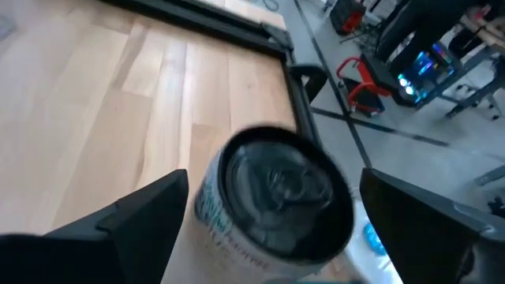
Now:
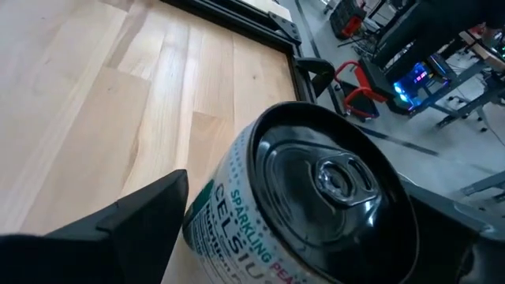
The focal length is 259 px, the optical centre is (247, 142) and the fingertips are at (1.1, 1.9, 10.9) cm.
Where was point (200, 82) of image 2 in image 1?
[198, 95]
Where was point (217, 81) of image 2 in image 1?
[213, 93]
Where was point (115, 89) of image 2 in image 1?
[121, 108]
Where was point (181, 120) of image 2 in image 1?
[182, 131]
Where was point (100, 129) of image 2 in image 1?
[110, 146]
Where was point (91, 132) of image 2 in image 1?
[102, 149]
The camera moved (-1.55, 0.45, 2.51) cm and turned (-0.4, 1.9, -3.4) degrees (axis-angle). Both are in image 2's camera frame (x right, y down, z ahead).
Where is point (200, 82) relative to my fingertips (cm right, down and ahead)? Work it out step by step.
Match in image 1: (198, 95)
Lens distortion: small
Without the rotation = (198, 95) rotated by (0.4, -1.9, 3.4) degrees = (192, 90)
Parallax in x = 192 - 200 = -8 px, too small to triangulate
Depth: about 31.5 cm
Right of the camera = (x - centre x) * depth / focal length = (200 - 247) * 31.5 / 259 = -5.7 cm
Down from the camera = (y - centre y) * depth / focal length = (82 - 142) * 31.5 / 259 = -7.3 cm
From the fingertips = (right, down, depth) - fingertips = (-5.7, -7.3, 31.5) - (1.1, 1.9, 10.9) = (-6.8, -9.2, 20.6) cm
Between the fingers? no
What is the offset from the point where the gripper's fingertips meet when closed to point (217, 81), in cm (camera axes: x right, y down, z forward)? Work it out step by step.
Match in image 1: (213, 93)
Lens distortion: small, but there's too little parallax to triangulate reliably
Depth: about 32.9 cm
Right of the camera = (x - centre x) * depth / focal length = (217 - 247) * 32.9 / 259 = -3.8 cm
Down from the camera = (y - centre y) * depth / focal length = (81 - 142) * 32.9 / 259 = -7.7 cm
From the fingertips = (right, down, depth) - fingertips = (-3.8, -7.7, 32.9) - (1.1, 1.9, 10.9) = (-4.9, -9.6, 22.0) cm
Between the fingers? no
